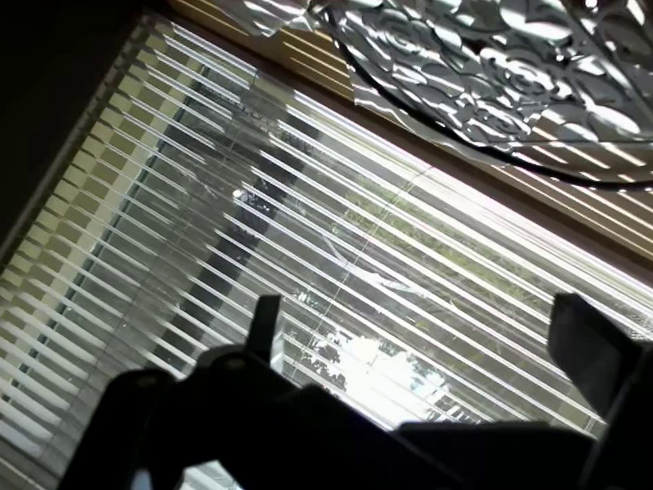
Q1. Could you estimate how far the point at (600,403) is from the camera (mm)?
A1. ~133 mm.

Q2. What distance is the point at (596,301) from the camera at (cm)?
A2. ~55.9 cm.

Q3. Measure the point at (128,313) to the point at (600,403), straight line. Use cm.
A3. ~61.5 cm.

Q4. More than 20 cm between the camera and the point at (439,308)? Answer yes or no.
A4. Yes.

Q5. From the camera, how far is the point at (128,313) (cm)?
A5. ~64.8 cm.

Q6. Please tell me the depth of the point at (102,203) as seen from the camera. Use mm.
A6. ~651 mm.

